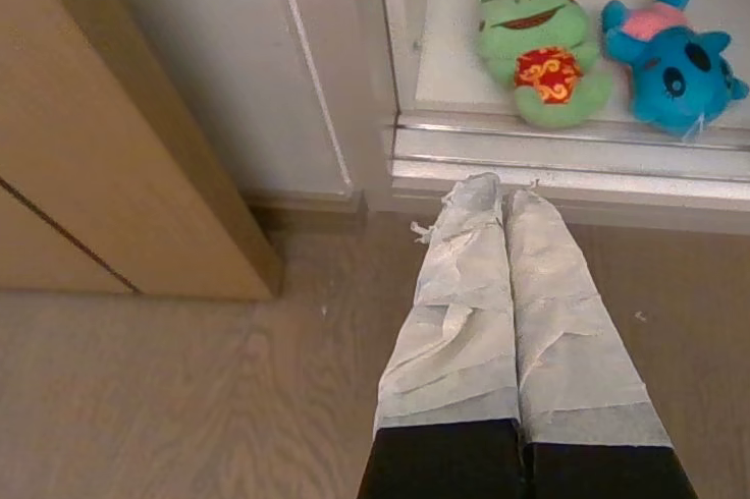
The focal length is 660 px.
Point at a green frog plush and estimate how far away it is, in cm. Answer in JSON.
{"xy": [539, 51], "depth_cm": 72.0}
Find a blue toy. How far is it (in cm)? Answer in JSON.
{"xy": [689, 87], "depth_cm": 68.0}
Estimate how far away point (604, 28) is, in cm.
75.4
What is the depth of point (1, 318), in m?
0.76
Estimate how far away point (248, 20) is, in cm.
48.9
